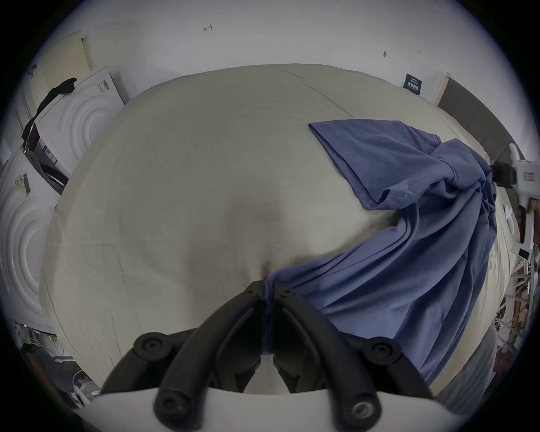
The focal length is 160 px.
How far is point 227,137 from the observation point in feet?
0.64

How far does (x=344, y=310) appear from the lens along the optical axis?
0.10 m

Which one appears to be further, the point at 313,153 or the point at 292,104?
the point at 292,104

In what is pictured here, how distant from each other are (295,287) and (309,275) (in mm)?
14

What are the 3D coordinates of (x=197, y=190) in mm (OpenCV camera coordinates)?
(-77, -27, 156)

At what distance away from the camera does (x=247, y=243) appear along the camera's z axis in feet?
0.42

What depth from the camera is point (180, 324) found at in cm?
9.7

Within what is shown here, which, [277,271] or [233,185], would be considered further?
[233,185]

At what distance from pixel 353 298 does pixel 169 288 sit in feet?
0.50

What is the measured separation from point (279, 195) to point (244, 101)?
23.5 centimetres

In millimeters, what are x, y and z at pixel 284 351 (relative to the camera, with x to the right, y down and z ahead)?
(9, 80, 72)

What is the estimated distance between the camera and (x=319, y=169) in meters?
0.16

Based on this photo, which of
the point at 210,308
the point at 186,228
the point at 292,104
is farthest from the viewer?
the point at 292,104

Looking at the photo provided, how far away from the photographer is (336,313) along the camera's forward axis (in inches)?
3.97

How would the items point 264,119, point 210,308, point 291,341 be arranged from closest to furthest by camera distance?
point 291,341, point 210,308, point 264,119

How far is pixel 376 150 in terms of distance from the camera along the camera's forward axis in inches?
6.87

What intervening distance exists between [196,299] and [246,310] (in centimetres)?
6.0

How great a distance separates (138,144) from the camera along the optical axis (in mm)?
218

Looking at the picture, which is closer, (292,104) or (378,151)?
(378,151)

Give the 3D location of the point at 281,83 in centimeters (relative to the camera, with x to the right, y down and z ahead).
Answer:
(2.7, -33.2, 30.8)

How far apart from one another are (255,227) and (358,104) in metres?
0.35

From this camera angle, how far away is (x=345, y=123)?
0.20 metres

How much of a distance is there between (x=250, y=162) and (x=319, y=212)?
3.66 inches
